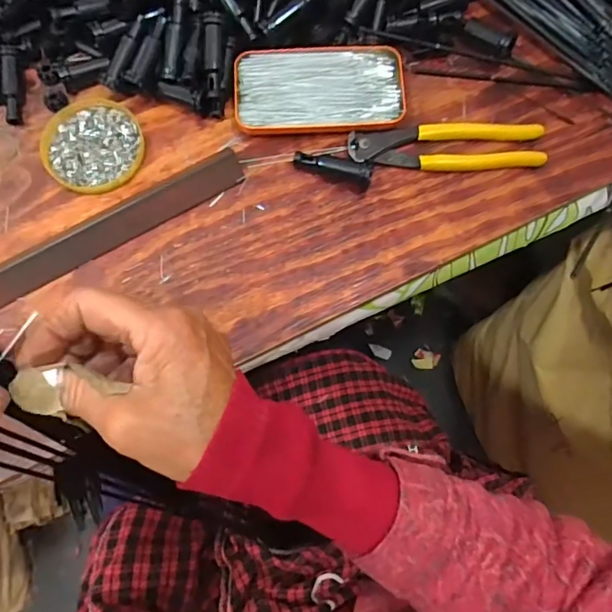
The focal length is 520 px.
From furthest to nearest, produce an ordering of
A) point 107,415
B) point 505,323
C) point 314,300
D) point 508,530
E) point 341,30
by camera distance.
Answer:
point 505,323
point 341,30
point 314,300
point 508,530
point 107,415

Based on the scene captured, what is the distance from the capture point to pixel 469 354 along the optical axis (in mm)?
1059

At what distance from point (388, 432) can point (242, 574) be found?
0.19 meters

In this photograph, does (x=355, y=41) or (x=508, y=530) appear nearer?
(x=508, y=530)

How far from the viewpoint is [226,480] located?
241 mm

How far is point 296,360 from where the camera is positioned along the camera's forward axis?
0.54 m

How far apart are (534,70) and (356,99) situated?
0.558ft

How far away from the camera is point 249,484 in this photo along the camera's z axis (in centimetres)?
24.4

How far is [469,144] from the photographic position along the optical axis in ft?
1.50

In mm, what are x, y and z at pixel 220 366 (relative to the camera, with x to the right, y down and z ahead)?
(-42, 30, 255)

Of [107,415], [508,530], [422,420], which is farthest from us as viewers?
[422,420]

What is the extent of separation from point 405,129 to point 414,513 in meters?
0.32

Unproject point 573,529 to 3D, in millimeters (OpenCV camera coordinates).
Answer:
(151, 126, 292)

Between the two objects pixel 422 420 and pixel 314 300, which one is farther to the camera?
pixel 422 420

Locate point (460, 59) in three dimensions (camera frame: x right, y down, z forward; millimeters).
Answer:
(141, -227, 475)

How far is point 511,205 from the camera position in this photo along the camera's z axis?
1.437ft

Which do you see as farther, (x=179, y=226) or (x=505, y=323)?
(x=505, y=323)

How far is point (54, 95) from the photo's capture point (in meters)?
0.45

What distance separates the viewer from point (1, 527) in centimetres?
98.6

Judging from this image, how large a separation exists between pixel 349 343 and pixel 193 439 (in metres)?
0.97

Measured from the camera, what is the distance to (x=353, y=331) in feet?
3.89

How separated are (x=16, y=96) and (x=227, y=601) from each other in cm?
47.7

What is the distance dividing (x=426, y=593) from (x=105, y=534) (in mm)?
295
